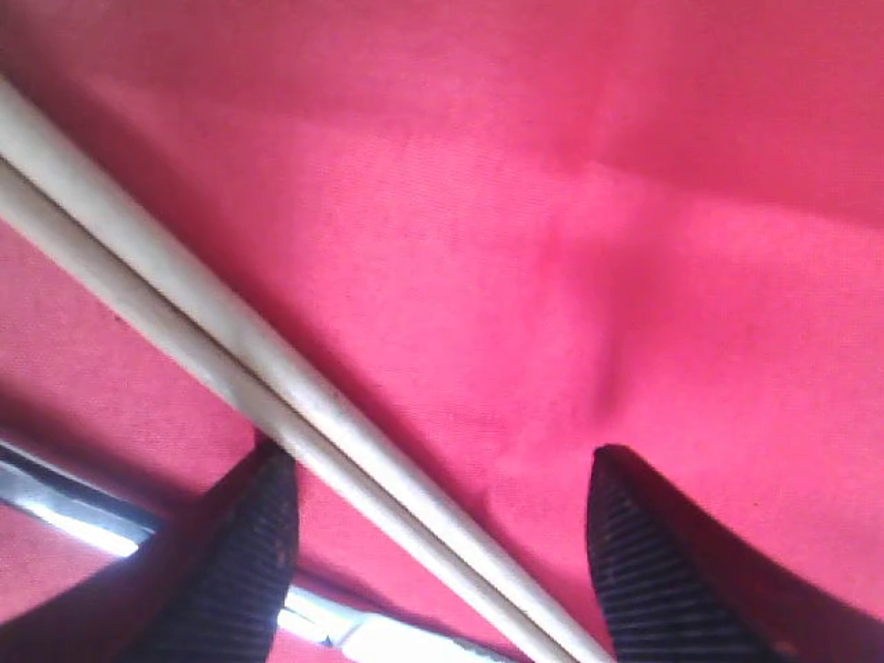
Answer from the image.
Making a two-panel strip of the knife at pixel <62, 517> and the chopsticks at pixel <209, 332> arranged as they are in the photo, which panel goes on the left, the knife at pixel <62, 517> or the chopsticks at pixel <209, 332>?
the knife
Suppose a hand presses on the camera-view right side of the knife at pixel <62, 517> and shoves it sideways; will the knife at pixel <62, 517> go toward the gripper or away from the gripper?
away from the gripper
